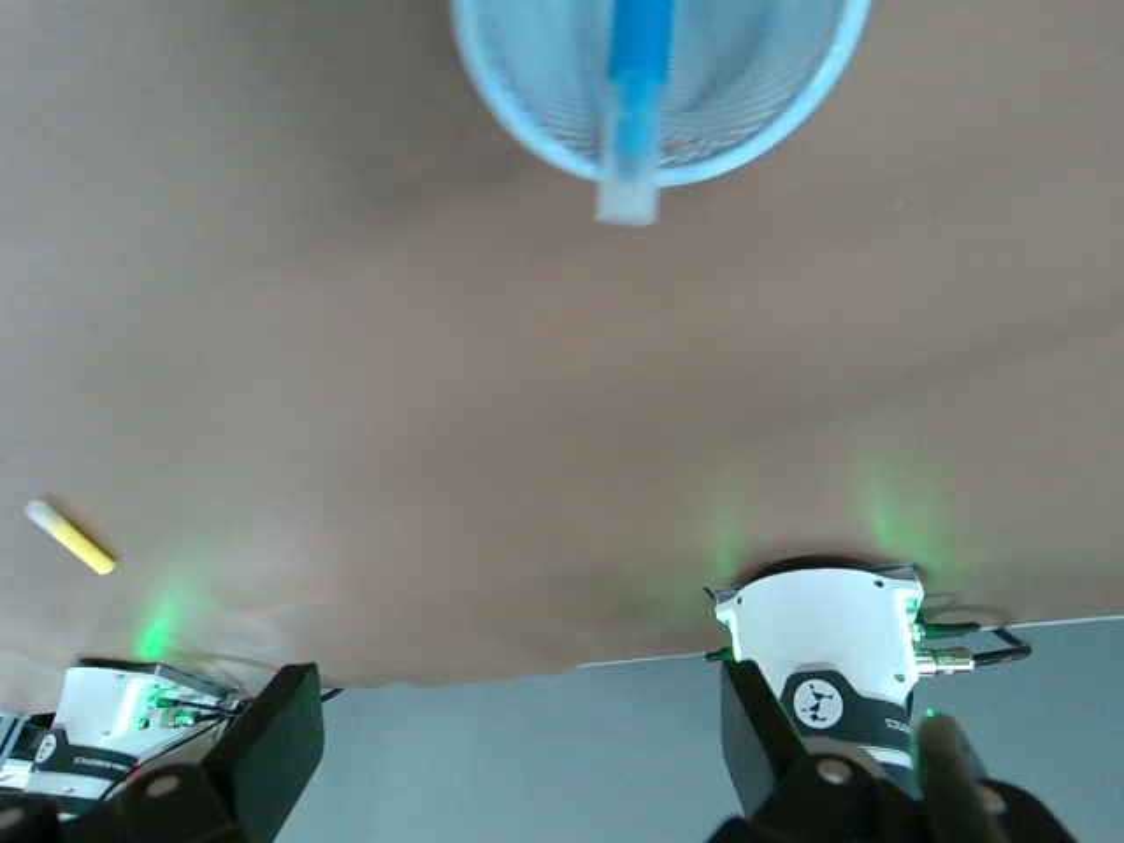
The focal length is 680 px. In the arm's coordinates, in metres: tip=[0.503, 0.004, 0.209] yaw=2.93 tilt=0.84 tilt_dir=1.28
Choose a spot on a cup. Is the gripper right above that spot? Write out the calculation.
Cup: at (527, 109)
Spot straight below the gripper: (577, 158)
Error right in the image ≈ -0.008 m
Error up in the image ≈ 0.072 m
Image right, in the arm's axes = (cos(yaw), sin(yaw)) = (cos(2.93), sin(2.93)) = (-0.978, 0.210)
Image up, in the arm's axes = (-sin(yaw), cos(yaw)) = (-0.210, -0.978)
Move = error right × image right + error up × image up = -0.008 × (-0.978, 0.210) + 0.072 × (-0.210, -0.978) = (-0.007, -0.072) m
Goal = tip + move = (0.503, 0.004) + (-0.007, -0.072) = (0.496, -0.068) m
Length of the move = √((-0.007)² + (-0.072)²) = 0.072 m
Lined up (within 0.02 m)? 0.072 ≥ 0.02, so no
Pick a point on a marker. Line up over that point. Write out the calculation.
Marker: at (636, 95)
Spot straight below the gripper: (577, 158)
Error right in the image ≈ 0.020 m
Error up in the image ≈ 0.075 m
Image right, in the arm's axes = (cos(yaw), sin(yaw)) = (cos(2.93), sin(2.93)) = (-0.978, 0.210)
Image up, in the arm's axes = (-sin(yaw), cos(yaw)) = (-0.210, -0.978)
Move = error right × image right + error up × image up = 0.020 × (-0.978, 0.210) + 0.075 × (-0.210, -0.978) = (-0.035, -0.069) m
Goal = tip + move = (0.503, 0.004) + (-0.035, -0.069) = (0.468, -0.065) m
Length of the move = √((-0.035)² + (-0.069)²) = 0.077 m
Already lined up (within 0.02 m)? 0.077 ≥ 0.02, so no
